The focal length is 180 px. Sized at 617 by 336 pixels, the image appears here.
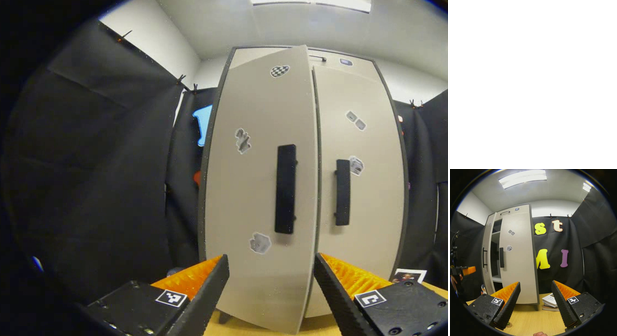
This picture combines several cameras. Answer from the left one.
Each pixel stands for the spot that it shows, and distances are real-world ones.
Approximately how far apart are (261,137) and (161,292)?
32.0cm

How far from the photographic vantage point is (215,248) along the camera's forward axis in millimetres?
353

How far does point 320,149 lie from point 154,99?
990 mm

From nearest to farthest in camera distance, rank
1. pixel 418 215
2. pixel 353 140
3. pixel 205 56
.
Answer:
pixel 353 140
pixel 418 215
pixel 205 56

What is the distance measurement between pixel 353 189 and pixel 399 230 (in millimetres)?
205

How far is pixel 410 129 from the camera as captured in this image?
648 millimetres

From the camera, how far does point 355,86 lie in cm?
30.5

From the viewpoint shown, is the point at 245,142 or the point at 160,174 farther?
the point at 160,174

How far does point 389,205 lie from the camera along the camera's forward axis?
9.99 inches

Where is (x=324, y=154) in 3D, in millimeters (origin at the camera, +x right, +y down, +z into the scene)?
(182, -32, 290)

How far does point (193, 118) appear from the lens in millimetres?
1202

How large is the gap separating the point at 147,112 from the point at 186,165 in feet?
1.48

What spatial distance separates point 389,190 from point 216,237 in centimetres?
40.6

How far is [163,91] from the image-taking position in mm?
998

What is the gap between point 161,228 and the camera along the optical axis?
3.214ft

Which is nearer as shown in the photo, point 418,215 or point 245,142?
point 245,142

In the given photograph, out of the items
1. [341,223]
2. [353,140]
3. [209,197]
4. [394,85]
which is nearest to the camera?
[341,223]

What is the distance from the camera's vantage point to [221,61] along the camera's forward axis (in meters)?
1.76

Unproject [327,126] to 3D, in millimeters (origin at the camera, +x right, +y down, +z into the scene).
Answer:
(194, -97, 297)

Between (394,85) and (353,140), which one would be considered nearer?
(353,140)

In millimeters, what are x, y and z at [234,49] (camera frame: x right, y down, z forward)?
(-9, -485, 508)

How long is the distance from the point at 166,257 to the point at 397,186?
119.0 cm

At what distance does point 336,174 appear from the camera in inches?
10.51
